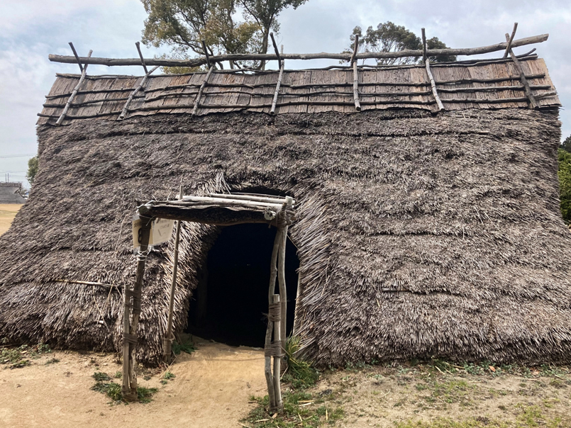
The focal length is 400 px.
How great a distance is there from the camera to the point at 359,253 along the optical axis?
18.3 ft

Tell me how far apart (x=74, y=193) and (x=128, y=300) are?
11.7 feet

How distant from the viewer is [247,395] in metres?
4.63

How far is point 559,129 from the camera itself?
273 inches

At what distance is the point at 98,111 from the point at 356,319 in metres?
7.13

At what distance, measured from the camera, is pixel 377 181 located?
643 centimetres

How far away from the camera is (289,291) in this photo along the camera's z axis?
9.59 metres

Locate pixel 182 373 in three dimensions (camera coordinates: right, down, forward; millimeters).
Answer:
(-1339, 2073, 5145)

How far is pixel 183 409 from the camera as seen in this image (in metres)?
4.26

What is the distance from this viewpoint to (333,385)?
4615 mm

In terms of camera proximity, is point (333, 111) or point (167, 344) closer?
point (167, 344)

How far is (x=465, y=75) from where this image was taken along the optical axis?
26.0 feet

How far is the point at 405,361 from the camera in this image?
491 cm

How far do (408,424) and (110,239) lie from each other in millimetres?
4718

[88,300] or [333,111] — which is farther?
[333,111]

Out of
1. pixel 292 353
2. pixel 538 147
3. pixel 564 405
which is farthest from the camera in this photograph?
pixel 538 147

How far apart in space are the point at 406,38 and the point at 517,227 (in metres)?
22.9

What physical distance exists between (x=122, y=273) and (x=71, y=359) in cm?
128

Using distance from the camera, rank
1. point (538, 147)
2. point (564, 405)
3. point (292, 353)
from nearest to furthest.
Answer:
point (564, 405), point (292, 353), point (538, 147)

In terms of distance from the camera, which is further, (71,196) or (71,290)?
(71,196)

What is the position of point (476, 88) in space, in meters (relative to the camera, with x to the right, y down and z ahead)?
(3.66, -2.41, 7.67)

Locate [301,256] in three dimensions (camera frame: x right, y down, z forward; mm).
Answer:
(234, 618, 5710)

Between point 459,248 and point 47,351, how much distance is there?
5.88 metres
